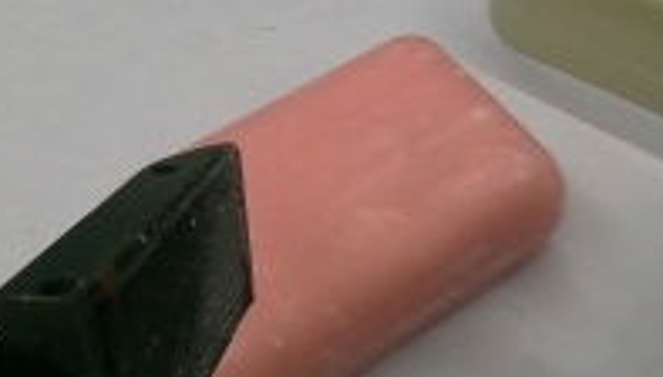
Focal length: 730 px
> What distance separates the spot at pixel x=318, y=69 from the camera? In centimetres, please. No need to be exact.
20
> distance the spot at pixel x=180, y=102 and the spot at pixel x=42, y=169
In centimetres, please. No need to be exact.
4
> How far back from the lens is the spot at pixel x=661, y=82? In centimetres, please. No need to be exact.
16
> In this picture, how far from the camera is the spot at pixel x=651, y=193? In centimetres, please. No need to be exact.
15
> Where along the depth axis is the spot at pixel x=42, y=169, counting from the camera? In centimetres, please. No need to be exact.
20
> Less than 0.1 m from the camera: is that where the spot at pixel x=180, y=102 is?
No
